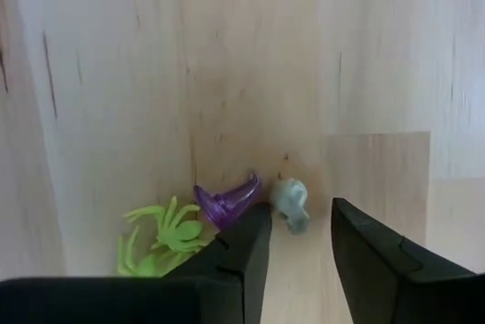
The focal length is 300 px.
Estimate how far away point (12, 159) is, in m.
0.087
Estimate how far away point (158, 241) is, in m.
0.095
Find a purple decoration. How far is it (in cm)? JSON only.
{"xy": [223, 206], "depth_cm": 9.7}
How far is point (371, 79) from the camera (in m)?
0.102
